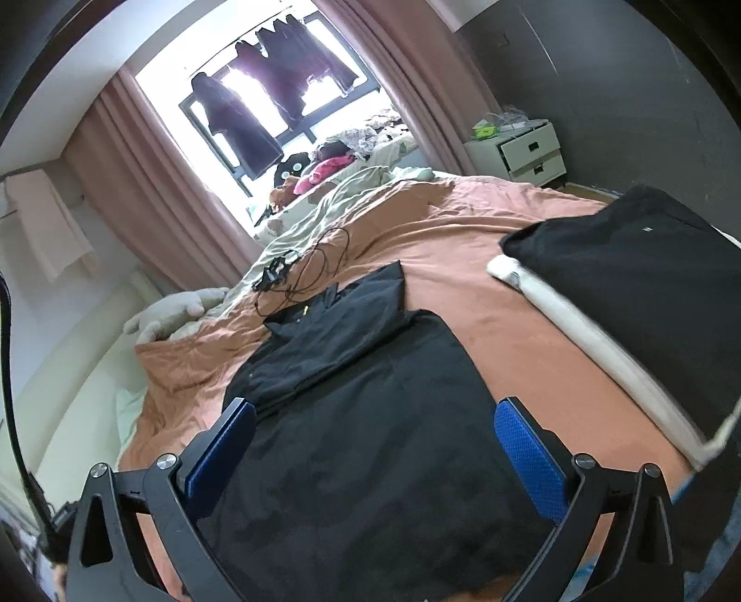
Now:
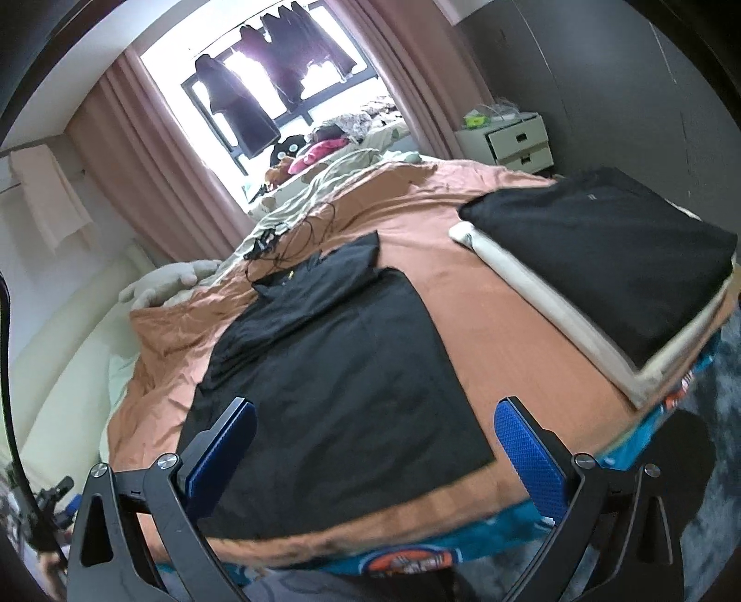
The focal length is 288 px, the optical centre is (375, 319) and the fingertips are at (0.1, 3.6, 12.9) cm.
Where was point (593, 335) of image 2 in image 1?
[662, 401]
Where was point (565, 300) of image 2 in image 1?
[633, 359]
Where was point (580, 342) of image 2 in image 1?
[650, 408]
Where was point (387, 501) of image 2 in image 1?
[445, 593]
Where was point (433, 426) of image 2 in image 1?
[495, 514]
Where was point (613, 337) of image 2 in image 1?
[682, 403]
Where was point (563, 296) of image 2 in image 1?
[631, 355]
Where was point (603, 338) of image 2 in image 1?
[673, 404]
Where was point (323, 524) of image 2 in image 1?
out of view
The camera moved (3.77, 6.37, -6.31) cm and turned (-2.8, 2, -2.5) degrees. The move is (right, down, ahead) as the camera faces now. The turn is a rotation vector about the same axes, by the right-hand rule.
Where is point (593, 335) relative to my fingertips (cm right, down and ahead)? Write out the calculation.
In image 1: (662, 401)
Lens distortion: too large to triangulate
Depth ≈ 22.5 cm
Right of the camera ≈ 21.6 cm
Down from the camera ≈ 1.6 cm
From the fingertips = (right, down, depth) - fingertips = (21.6, 1.6, 22.5) - (0.1, 3.6, 12.9) = (21.5, -2.0, 9.6) cm
Is that point where the fingertips would close? no
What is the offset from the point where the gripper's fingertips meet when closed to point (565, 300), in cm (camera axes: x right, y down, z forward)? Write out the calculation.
In image 1: (633, 359)
Lens distortion: too large to triangulate
Depth ≈ 26.4 cm
Right of the camera ≈ 20.8 cm
Down from the camera ≈ -2.1 cm
From the fingertips = (right, down, depth) - fingertips = (20.8, -2.1, 26.4) - (0.1, 3.6, 12.9) = (20.7, -5.7, 13.5) cm
Is that point where the fingertips would close? no
